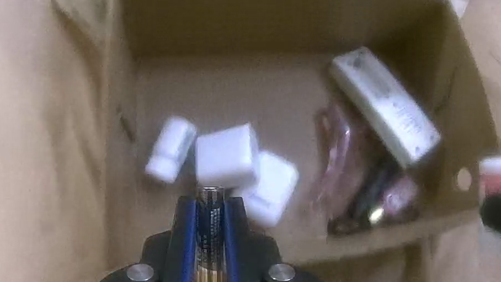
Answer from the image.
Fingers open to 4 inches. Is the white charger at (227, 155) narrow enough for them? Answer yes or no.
yes

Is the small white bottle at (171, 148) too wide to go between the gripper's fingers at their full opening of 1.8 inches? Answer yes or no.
no

